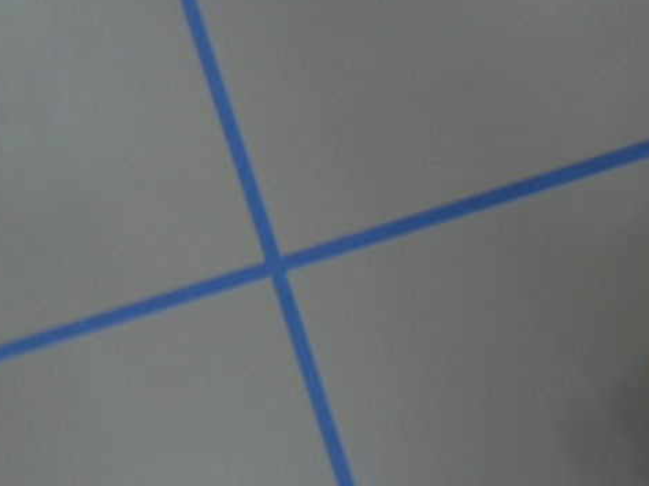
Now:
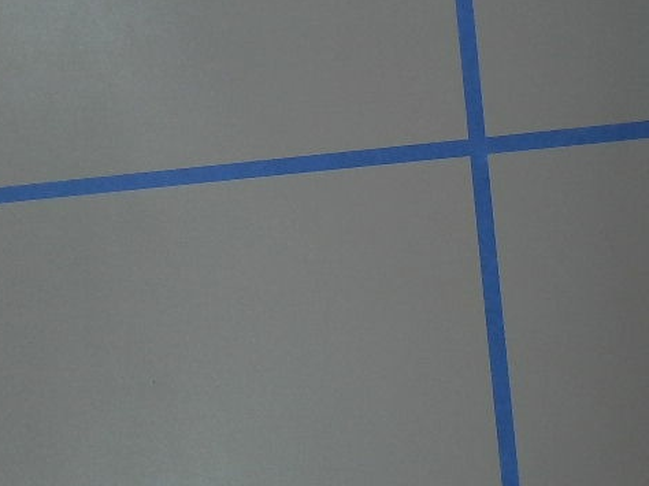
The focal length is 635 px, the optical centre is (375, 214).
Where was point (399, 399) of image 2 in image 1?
out of view
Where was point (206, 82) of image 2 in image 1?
[22, 253]
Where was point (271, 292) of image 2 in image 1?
[123, 437]
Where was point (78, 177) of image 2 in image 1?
out of view
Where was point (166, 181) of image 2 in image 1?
[5, 353]
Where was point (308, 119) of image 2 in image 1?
[123, 269]
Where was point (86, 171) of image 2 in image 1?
out of view
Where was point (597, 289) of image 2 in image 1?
[419, 372]
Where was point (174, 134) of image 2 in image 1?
[3, 308]
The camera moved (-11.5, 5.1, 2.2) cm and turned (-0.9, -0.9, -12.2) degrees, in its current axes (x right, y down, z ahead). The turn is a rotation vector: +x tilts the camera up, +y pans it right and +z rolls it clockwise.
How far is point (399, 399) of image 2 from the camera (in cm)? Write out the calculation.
In image 1: out of view, so can't triangulate
Estimated depth: about 37.4 cm
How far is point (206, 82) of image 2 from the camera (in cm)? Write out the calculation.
In image 1: (22, 253)
Lens distortion: small
Corrected for the turn = (22, 253) rotated by (0.9, 0.9, 12.2) degrees = (36, 169)
Disparity in x = 36 - 206 = -170 px
Pixels from centre = 36 - 375 = -339 px
Depth = (focal length * move right - pixels from centre * move ahead) / disparity = (635 * (-11.5) - (-339) * 2.2) / (-170) = (-7302.5 - (-745.8)) / (-170) = -6556.7 / (-170) = 38.6 cm
